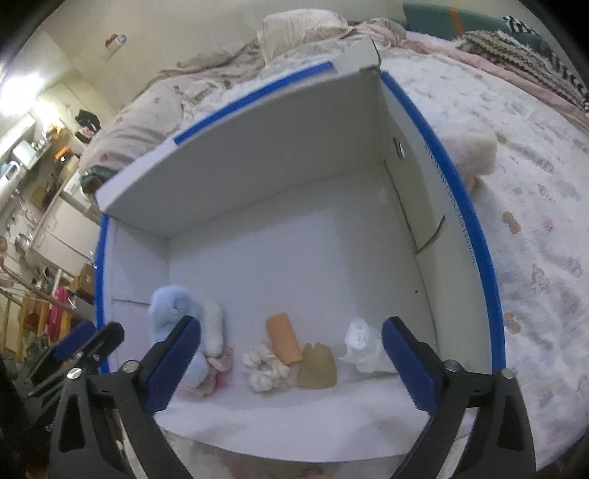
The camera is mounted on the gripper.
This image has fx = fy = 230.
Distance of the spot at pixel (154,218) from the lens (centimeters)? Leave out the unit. 25.7
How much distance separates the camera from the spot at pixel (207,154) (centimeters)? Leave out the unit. 18.1
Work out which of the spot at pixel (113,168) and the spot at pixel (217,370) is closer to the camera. spot at pixel (217,370)
